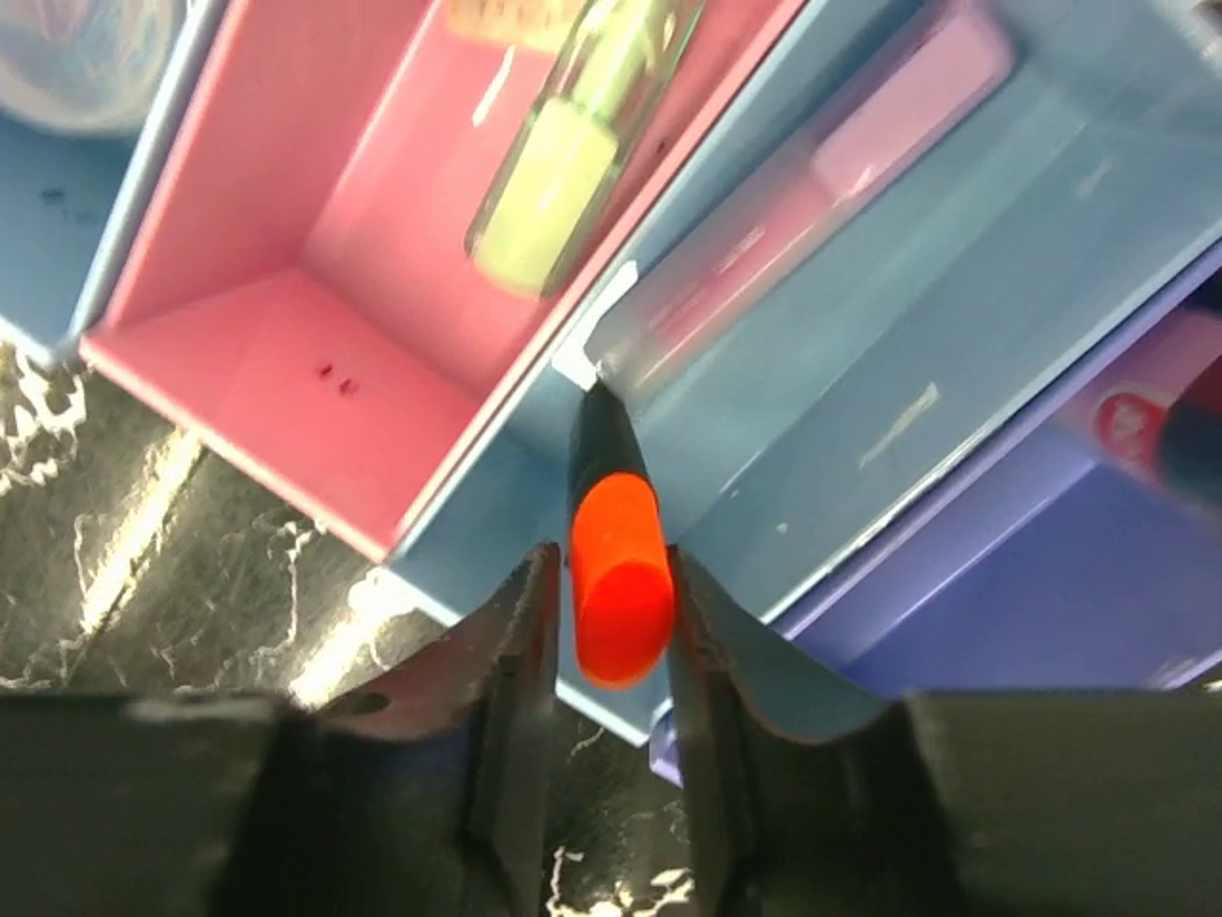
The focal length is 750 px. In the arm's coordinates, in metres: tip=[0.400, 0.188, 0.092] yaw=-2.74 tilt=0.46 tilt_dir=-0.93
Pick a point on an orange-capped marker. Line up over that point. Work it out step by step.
Orange-capped marker: at (617, 543)
Where the gripper would land: (609, 564)
Offset right in the image ~ 0.004 m
Offset up in the image ~ 0.017 m
Image right, in the arm's axes = (cos(yaw), sin(yaw)) = (cos(-2.74), sin(-2.74)) = (-0.920, -0.391)
Image up, in the arm's axes = (-sin(yaw), cos(yaw)) = (0.391, -0.920)
Move = offset right * image right + offset up * image up = 0.004 * (-0.920, -0.391) + 0.017 * (0.391, -0.920) = (0.003, -0.017) m
Target = tip + move = (0.400, 0.188) + (0.003, -0.017) = (0.403, 0.171) m
Length of the move = sqrt(0.003**2 + (-0.017)**2) = 0.017 m
Lined up already (within 0.02 m)? 0.017 < 0.02, so yes
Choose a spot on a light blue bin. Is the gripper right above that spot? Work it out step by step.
Light blue bin: at (1072, 195)
Where the gripper would land: (609, 564)
Offset right in the image ~ 0.094 m
Offset up in the image ~ 0.066 m
Image right, in the arm's axes = (cos(yaw), sin(yaw)) = (cos(-2.74), sin(-2.74)) = (-0.920, -0.391)
Image up, in the arm's axes = (-sin(yaw), cos(yaw)) = (0.391, -0.920)
Move = offset right * image right + offset up * image up = 0.094 * (-0.920, -0.391) + 0.066 * (0.391, -0.920) = (-0.061, -0.097) m
Target = tip + move = (0.400, 0.188) + (-0.061, -0.097) = (0.339, 0.091) m
Length of the move = sqrt((-0.061)**2 + (-0.097)**2) = 0.115 m
Lined up (within 0.02 m)? 0.115 >= 0.02, so no
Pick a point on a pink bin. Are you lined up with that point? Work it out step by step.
Pink bin: at (302, 314)
Where the gripper would land: (609, 564)
Offset right in the image ~ -0.088 m
Offset up in the image ~ 0.036 m
Image right, in the arm's axes = (cos(yaw), sin(yaw)) = (cos(-2.74), sin(-2.74)) = (-0.920, -0.391)
Image up, in the arm's axes = (-sin(yaw), cos(yaw)) = (0.391, -0.920)
Move = offset right * image right + offset up * image up = -0.088 * (-0.920, -0.391) + 0.036 * (0.391, -0.920) = (0.095, 0.001) m
Target = tip + move = (0.400, 0.188) + (0.095, 0.001) = (0.495, 0.189) m
Length of the move = sqrt(0.095**2 + 0.001**2) = 0.095 m
Lined up (within 0.02 m)? 0.095 >= 0.02, so no
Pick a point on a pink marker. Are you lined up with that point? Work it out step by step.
Pink marker: at (804, 191)
Where the gripper would land: (609, 564)
Offset right in the image ~ 0.039 m
Offset up in the image ~ 0.066 m
Image right, in the arm's axes = (cos(yaw), sin(yaw)) = (cos(-2.74), sin(-2.74)) = (-0.920, -0.391)
Image up, in the arm's axes = (-sin(yaw), cos(yaw)) = (0.391, -0.920)
Move = offset right * image right + offset up * image up = 0.039 * (-0.920, -0.391) + 0.066 * (0.391, -0.920) = (-0.010, -0.076) m
Target = tip + move = (0.400, 0.188) + (-0.010, -0.076) = (0.390, 0.112) m
Length of the move = sqrt((-0.010)**2 + (-0.076)**2) = 0.077 m
Lined up (within 0.02 m)? 0.077 >= 0.02, so no
